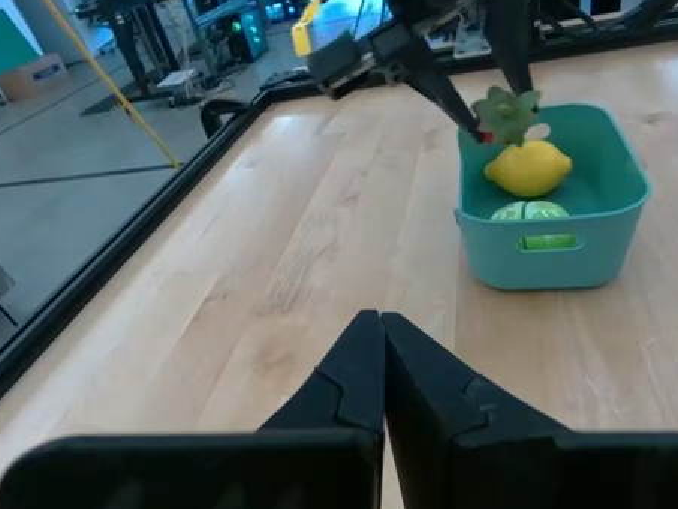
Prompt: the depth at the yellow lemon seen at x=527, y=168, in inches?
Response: 13.6in

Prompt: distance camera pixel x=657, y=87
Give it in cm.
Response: 48.1cm

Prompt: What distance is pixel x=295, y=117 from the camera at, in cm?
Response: 65.3cm

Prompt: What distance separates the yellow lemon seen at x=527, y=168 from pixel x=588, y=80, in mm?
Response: 273mm

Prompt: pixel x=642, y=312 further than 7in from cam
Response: yes

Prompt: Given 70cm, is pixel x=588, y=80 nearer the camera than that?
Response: yes

